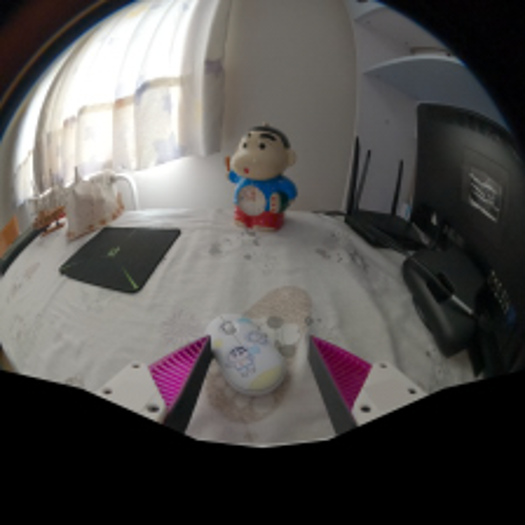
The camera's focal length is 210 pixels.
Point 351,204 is 58 mm above the table.
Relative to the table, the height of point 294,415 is 0 mm.
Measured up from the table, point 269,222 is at 21 mm.
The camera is 203 mm above the table.
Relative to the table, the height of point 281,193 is 85 mm.
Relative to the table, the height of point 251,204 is 57 mm.
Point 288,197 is 76 mm above the table.
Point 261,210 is 47 mm above the table.
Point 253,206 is 53 mm above the table.
